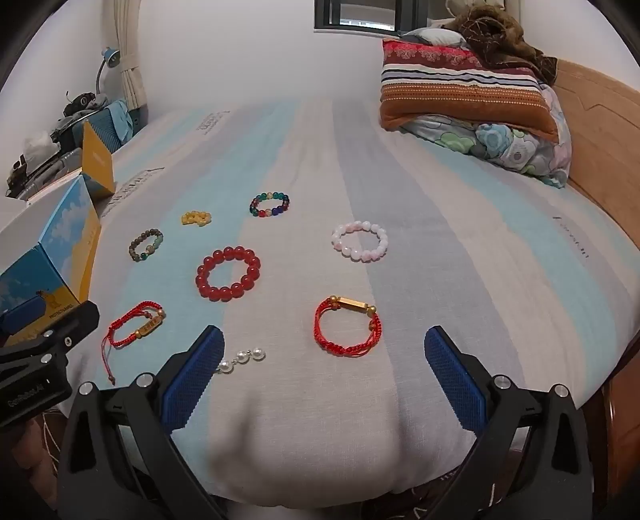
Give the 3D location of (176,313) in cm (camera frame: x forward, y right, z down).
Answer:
(21.5, -15.5, 5.5)

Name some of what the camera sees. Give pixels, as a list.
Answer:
- wooden headboard (600,160)
- short pearl string (240,359)
- big red bead bracelet (228,273)

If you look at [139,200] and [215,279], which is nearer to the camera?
[215,279]

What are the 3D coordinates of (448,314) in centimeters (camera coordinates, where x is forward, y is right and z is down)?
(22.5, 12.4, 5.5)

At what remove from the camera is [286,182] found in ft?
1.410

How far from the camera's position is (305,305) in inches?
9.15

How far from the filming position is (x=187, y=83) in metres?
0.889

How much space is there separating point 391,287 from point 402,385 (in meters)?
0.107

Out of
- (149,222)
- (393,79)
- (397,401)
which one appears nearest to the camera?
(397,401)

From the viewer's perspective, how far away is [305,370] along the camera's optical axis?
0.607ft

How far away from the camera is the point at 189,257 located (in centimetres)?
27.4

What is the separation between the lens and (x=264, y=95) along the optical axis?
100.5 cm

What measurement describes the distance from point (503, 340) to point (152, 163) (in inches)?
35.49

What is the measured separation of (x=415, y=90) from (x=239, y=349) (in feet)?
2.920

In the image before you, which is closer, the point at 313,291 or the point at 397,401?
the point at 397,401

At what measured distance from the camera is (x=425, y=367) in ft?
0.607

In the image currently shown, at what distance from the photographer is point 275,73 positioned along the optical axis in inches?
36.88

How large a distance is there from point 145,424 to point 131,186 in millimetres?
653
